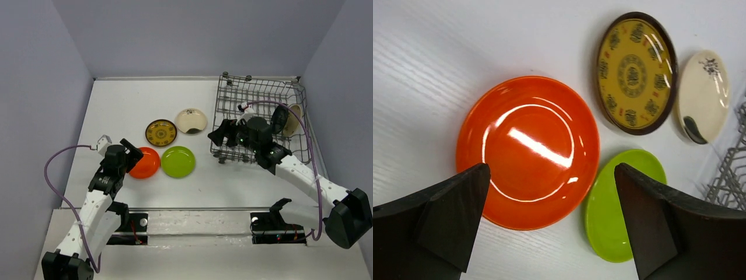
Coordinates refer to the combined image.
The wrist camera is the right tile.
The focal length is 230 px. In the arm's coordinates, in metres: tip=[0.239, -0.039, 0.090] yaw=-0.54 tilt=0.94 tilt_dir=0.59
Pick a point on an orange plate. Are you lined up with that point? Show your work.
Orange plate: pixel (527, 151)
Going straight down, the gripper lands at: (512, 155)
Error right in the image ≈ 0.016 m
Error up in the image ≈ 0.003 m
Image right, in the arm's axes = (cos(yaw), sin(yaw)) = (cos(-0.54), sin(-0.54)) = (0.858, -0.514)
Image up, in the arm's axes = (-sin(yaw), cos(yaw)) = (0.514, 0.858)
Move = error right × image right + error up × image up = 0.016 × (0.858, -0.514) + 0.003 × (0.514, 0.858) = (0.015, -0.006) m
Target = tip + move = (0.239, -0.039) + (0.015, -0.006) = (0.254, -0.045) m
Length of the move = √(0.015² + (-0.006)²) = 0.016 m
Lined up (within 0.02 m)? 0.016 < 0.02, so yes
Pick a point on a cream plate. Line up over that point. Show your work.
Cream plate: pixel (704, 96)
Going straight down, the gripper lands at: (512, 155)
Error right in the image ≈ 0.338 m
Error up in the image ≈ 0.079 m
Image right, in the arm's axes = (cos(yaw), sin(yaw)) = (cos(-0.54), sin(-0.54)) = (0.858, -0.514)
Image up, in the arm's axes = (-sin(yaw), cos(yaw)) = (0.514, 0.858)
Move = error right × image right + error up × image up = 0.338 × (0.858, -0.514) + 0.079 × (0.514, 0.858) = (0.331, -0.106) m
Target = tip + move = (0.239, -0.039) + (0.331, -0.106) = (0.570, -0.145) m
Length of the move = √(0.331² + (-0.106)²) = 0.348 m
Already lined up (within 0.02 m)? 0.348 ≥ 0.02, so no
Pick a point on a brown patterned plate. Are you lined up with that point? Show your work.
Brown patterned plate: pixel (635, 72)
Going straight down, the gripper lands at: (512, 155)
Error right in the image ≈ 0.166 m
Error up in the image ≈ 0.097 m
Image right, in the arm's axes = (cos(yaw), sin(yaw)) = (cos(-0.54), sin(-0.54)) = (0.858, -0.514)
Image up, in the arm's axes = (-sin(yaw), cos(yaw)) = (0.514, 0.858)
Move = error right × image right + error up × image up = 0.166 × (0.858, -0.514) + 0.097 × (0.514, 0.858) = (0.192, -0.002) m
Target = tip + move = (0.239, -0.039) + (0.192, -0.002) = (0.431, -0.041) m
Length of the move = √(0.192² + (-0.002)²) = 0.192 m
Lined up (within 0.02 m)? 0.192 ≥ 0.02, so no
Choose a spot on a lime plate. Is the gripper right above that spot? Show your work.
Lime plate: pixel (605, 210)
Going straight down, the gripper lands at: (512, 155)
Error right in the image ≈ 0.118 m
Error up in the image ≈ -0.077 m
Image right, in the arm's axes = (cos(yaw), sin(yaw)) = (cos(-0.54), sin(-0.54)) = (0.858, -0.514)
Image up, in the arm's axes = (-sin(yaw), cos(yaw)) = (0.514, 0.858)
Move = error right × image right + error up × image up = 0.118 × (0.858, -0.514) + (-0.077) × (0.514, 0.858) = (0.062, -0.127) m
Target = tip + move = (0.239, -0.039) + (0.062, -0.127) = (0.301, -0.166) m
Length of the move = √(0.062² + (-0.127)²) = 0.141 m
Lined up (within 0.02 m)? 0.141 ≥ 0.02, so no
